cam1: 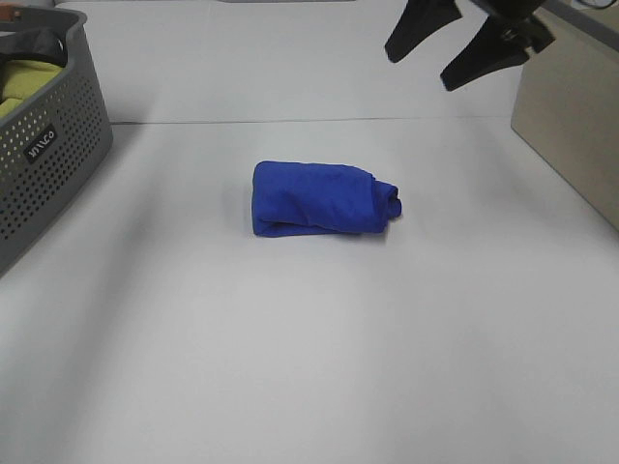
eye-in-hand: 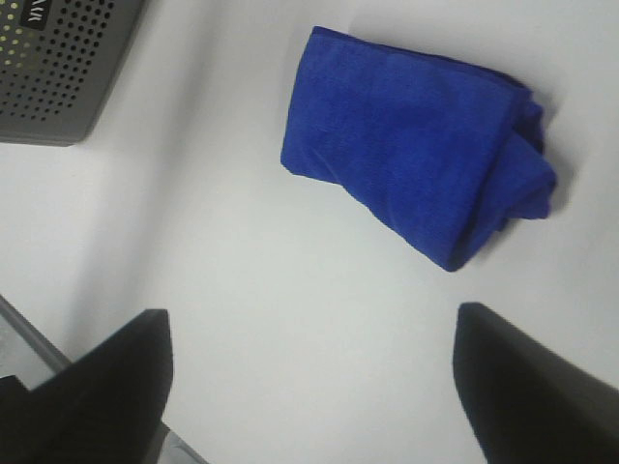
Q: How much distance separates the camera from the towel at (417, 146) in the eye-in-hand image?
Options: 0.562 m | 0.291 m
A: 0.291 m
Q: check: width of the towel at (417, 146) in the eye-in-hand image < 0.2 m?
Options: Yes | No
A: Yes
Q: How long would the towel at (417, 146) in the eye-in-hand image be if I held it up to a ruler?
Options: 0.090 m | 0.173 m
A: 0.173 m
